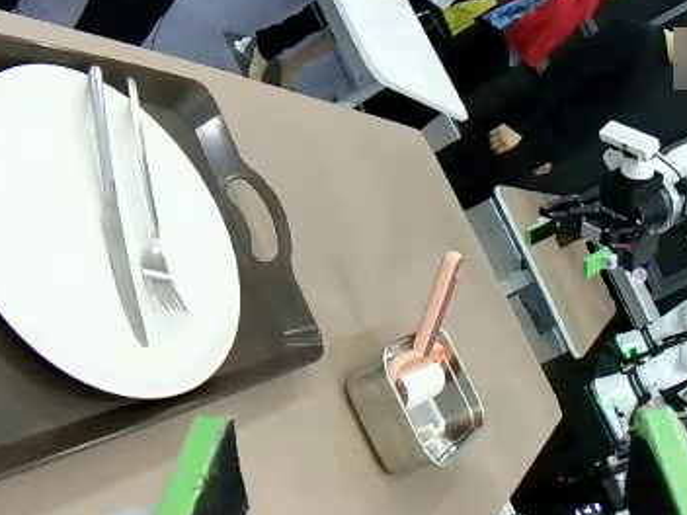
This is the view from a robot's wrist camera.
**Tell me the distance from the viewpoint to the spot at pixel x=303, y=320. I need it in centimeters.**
62.8 centimeters.

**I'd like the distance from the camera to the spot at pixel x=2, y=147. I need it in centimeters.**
42.3 centimeters.

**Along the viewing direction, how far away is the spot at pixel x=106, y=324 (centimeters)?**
44.3 centimeters.

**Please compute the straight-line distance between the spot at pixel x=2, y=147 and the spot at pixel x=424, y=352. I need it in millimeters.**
443 millimeters.

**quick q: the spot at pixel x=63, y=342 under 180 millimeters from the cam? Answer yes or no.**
No.

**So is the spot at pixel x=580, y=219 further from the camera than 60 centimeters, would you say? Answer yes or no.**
Yes.

